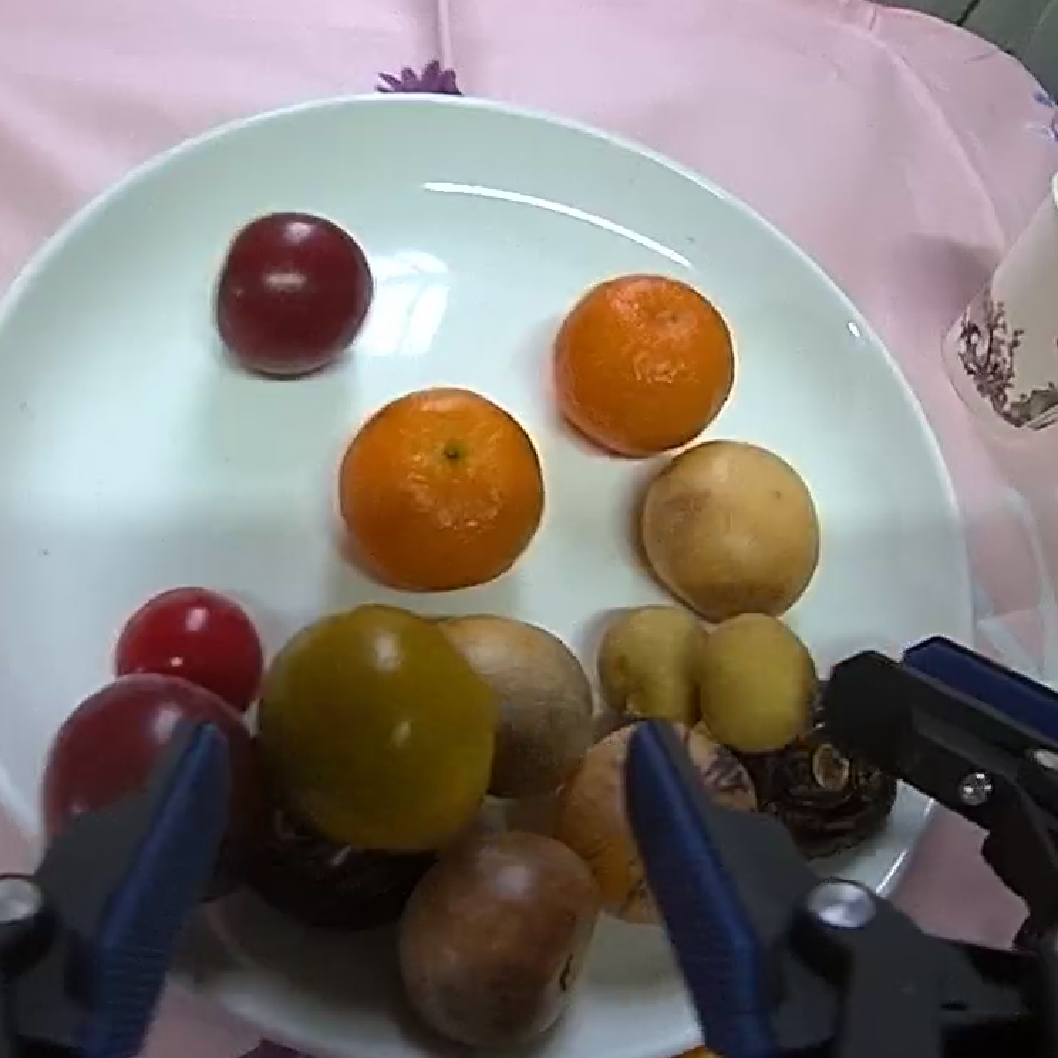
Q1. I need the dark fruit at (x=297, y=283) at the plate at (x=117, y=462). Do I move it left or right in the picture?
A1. left

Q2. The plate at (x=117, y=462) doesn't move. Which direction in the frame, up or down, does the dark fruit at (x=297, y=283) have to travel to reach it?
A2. down

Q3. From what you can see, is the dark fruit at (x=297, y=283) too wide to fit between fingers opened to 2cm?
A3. yes

